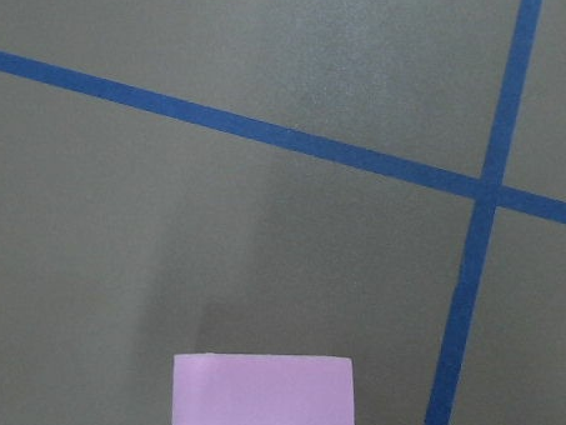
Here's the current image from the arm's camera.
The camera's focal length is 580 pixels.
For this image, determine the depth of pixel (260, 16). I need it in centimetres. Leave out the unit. 29.0
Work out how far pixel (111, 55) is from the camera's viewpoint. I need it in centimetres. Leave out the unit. 28.2
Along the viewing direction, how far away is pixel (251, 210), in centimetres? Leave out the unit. 26.7
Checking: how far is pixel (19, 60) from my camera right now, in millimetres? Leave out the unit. 280
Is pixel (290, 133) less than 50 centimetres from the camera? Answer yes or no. Yes
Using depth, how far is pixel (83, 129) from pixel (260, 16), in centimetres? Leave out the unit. 10.3
